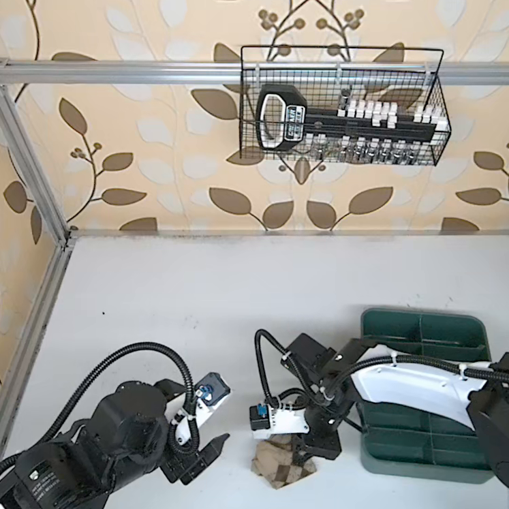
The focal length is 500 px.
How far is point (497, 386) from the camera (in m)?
0.537
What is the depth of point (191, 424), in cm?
57.7
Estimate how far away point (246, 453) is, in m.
0.859
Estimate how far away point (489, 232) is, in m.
1.254
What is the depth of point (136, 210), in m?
1.208
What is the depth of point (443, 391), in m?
0.552
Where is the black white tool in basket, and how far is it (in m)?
(359, 127), 0.840 m
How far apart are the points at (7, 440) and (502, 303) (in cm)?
103.6
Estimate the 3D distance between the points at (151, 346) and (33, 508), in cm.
20.3
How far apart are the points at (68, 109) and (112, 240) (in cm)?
32.6
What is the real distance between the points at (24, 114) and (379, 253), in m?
0.833
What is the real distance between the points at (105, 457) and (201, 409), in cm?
12.3
